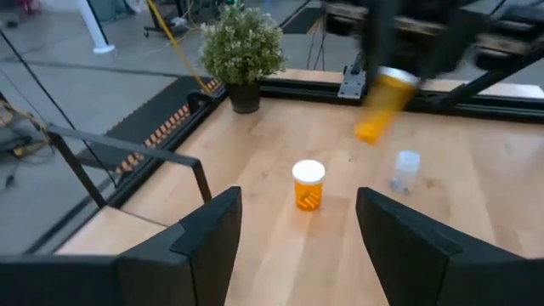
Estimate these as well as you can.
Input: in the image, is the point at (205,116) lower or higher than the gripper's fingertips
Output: higher
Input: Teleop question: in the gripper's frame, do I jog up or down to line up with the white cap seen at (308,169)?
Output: down
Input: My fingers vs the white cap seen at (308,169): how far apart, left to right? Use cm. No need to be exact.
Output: 4 cm to the right
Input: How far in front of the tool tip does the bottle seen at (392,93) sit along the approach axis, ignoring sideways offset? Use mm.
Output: 125 mm
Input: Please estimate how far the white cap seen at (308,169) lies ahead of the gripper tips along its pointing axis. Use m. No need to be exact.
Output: 0.26 m
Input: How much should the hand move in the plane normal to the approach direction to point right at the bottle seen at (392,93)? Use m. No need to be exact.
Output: 0.08 m to the right, 0.03 m up
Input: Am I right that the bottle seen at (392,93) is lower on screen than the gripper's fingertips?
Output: no
